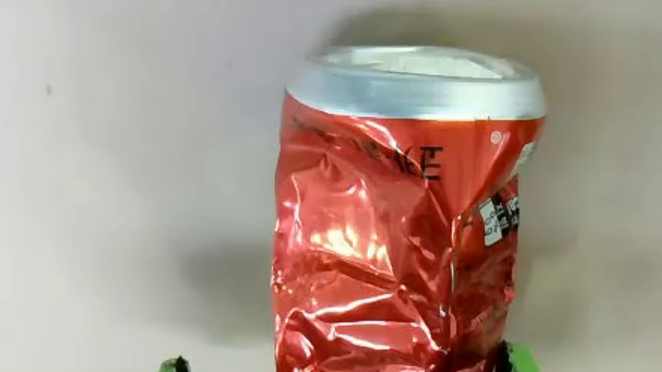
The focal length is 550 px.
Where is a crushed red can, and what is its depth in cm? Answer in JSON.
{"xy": [407, 140], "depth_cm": 9.4}
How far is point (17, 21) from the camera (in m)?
0.13
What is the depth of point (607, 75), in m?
0.12
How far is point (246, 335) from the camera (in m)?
0.17
